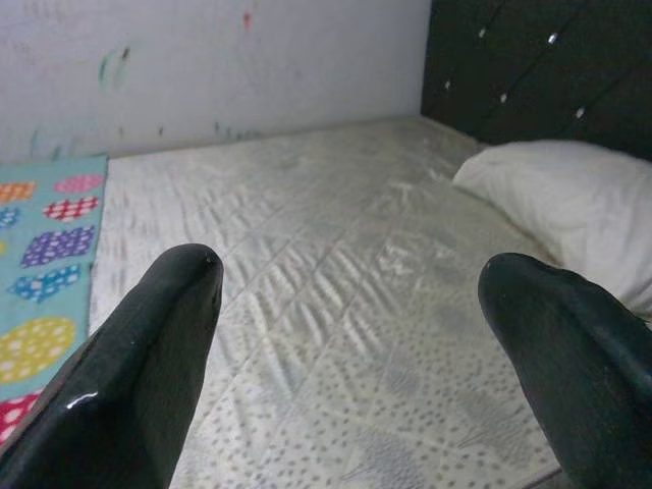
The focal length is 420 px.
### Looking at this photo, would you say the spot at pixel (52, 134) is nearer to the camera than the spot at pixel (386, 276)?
no

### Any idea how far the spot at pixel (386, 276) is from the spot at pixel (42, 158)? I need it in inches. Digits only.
44.9

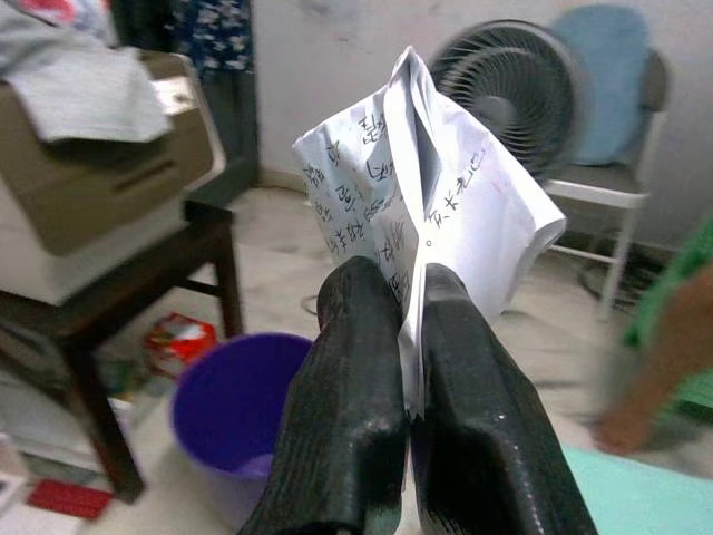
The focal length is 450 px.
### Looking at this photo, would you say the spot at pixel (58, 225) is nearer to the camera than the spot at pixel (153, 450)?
yes

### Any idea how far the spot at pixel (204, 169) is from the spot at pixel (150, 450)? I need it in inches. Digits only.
22.7

